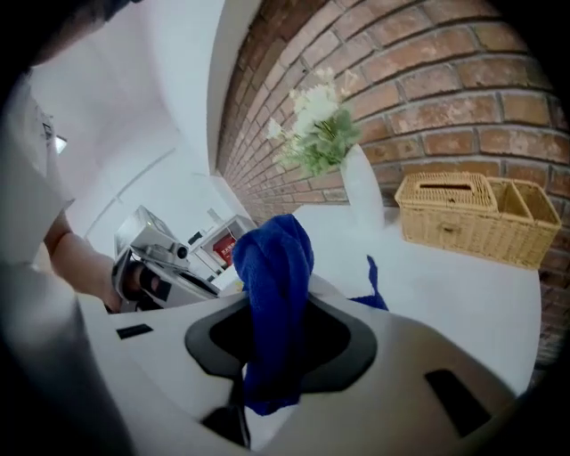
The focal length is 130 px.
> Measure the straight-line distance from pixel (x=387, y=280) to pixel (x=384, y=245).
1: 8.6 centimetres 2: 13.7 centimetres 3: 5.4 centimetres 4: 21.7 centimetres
1
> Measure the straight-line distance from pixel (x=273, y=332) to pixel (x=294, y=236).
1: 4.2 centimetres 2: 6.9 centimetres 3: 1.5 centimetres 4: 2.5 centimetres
2
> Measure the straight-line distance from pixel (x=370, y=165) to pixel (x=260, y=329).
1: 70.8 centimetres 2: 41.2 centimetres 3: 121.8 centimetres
2
